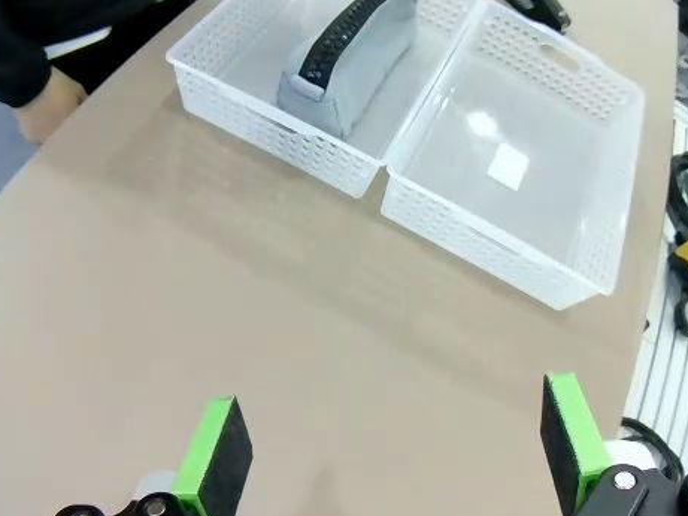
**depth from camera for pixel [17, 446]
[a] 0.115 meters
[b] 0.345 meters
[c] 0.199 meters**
[b] 0.345 meters

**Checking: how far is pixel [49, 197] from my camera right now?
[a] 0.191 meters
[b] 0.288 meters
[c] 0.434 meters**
[c] 0.434 meters

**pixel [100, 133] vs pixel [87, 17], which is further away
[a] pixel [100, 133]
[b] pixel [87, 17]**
[b] pixel [87, 17]

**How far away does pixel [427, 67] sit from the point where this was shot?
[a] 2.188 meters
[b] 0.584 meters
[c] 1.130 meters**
[b] 0.584 meters

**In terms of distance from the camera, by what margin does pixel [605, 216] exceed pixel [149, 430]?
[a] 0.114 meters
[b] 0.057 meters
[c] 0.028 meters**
[a] 0.114 meters

